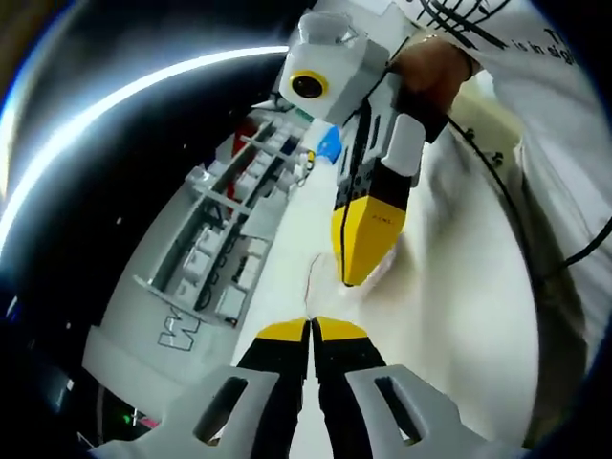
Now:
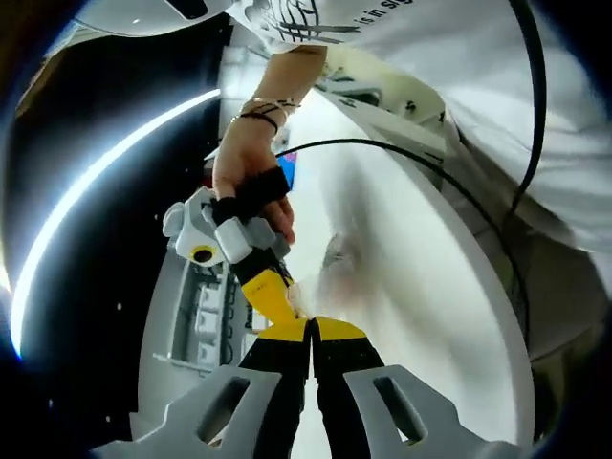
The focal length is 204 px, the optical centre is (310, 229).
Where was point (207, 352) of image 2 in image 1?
[186, 290]
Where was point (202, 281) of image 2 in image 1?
[207, 222]
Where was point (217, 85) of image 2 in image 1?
[286, 44]
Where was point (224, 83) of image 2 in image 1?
[293, 44]
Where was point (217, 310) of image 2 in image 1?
[211, 254]
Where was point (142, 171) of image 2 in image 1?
[186, 101]
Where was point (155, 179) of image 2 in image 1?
[196, 112]
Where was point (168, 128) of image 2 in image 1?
[225, 68]
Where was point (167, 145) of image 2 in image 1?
[218, 84]
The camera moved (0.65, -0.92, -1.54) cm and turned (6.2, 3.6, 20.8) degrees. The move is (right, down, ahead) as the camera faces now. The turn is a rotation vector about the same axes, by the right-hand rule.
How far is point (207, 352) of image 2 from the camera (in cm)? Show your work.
Same point in image 1: (186, 290)
Lens distortion: too large to triangulate
Depth by eye ≈ 180.3 cm
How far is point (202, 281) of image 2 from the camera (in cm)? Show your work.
Same point in image 1: (207, 222)
Lens distortion: too large to triangulate
Depth by eye ≈ 272.2 cm
